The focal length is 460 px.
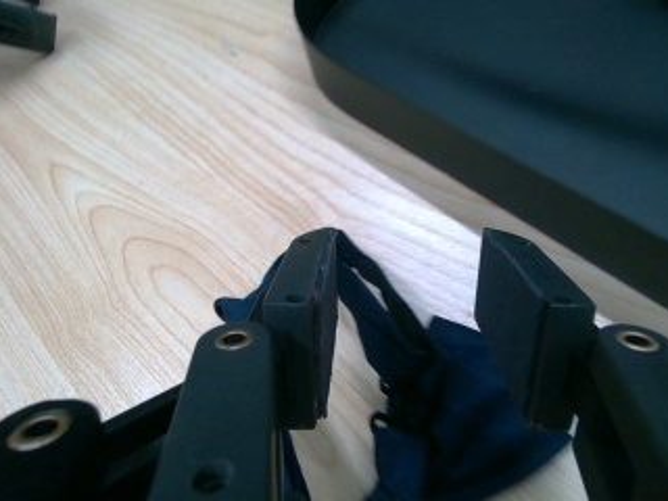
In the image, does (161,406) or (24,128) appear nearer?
(161,406)

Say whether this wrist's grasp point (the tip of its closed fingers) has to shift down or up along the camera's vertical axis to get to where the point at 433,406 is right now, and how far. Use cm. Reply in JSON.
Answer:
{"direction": "down", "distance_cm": 3.7}

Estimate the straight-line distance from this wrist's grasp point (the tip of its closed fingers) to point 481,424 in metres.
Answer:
0.044

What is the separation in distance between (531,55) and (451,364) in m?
0.153

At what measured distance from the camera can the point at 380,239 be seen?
6.61 inches

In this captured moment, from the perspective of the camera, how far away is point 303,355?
0.245 feet

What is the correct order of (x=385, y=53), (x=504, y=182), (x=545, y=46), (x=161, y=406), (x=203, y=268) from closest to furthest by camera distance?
(x=161, y=406) < (x=504, y=182) < (x=203, y=268) < (x=545, y=46) < (x=385, y=53)

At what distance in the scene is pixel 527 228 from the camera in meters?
0.156

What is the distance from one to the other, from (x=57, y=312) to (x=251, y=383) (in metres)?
0.153

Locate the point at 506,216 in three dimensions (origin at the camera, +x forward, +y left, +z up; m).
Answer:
(0.160, -0.063, 0.013)

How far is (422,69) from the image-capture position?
209mm

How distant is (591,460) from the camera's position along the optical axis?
0.064 metres

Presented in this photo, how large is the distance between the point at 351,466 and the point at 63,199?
0.177 metres

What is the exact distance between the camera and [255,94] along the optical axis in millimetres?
229

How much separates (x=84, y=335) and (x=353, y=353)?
0.333ft

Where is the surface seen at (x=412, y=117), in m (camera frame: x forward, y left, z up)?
(0.164, -0.029, 0.048)

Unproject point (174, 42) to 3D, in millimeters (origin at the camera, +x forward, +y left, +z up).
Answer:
(271, 92, 121)

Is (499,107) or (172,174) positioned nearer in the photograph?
(499,107)

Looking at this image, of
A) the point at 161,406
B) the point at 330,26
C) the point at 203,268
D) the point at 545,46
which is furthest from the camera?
the point at 330,26

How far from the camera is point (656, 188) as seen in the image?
14.9cm

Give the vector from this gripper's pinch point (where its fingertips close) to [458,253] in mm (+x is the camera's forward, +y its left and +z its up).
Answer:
(46, -26, 5)

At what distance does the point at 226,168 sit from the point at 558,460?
16.7 cm

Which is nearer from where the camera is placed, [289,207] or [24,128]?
[289,207]

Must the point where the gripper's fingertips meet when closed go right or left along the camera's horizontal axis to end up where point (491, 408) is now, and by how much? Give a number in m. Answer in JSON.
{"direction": "right", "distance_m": 0.020}

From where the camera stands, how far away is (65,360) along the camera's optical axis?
170 mm

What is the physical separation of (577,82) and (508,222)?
3.04 inches

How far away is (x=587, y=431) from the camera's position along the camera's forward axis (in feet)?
0.218
